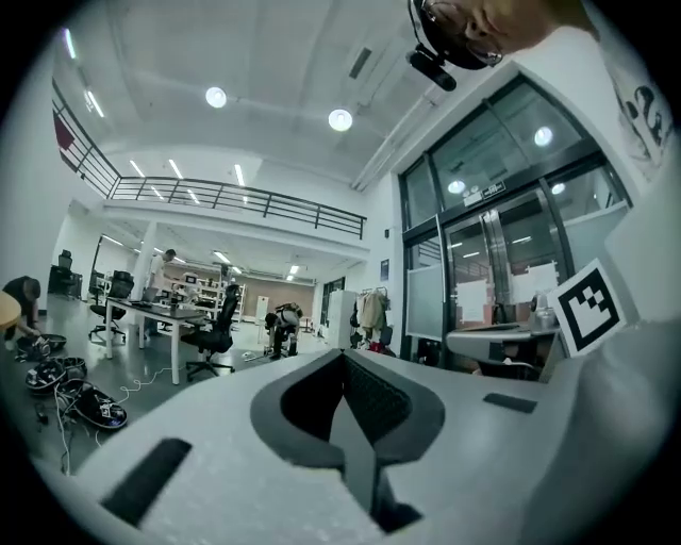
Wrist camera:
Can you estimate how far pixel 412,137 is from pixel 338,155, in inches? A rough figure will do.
approximately 83 in
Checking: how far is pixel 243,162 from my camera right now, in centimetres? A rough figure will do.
approximately 445 cm
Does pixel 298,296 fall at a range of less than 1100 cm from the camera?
yes
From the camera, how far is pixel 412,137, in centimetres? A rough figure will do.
approximately 291 cm
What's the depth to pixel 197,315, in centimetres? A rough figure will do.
approximately 164 cm
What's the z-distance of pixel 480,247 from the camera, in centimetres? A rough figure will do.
approximately 181 cm
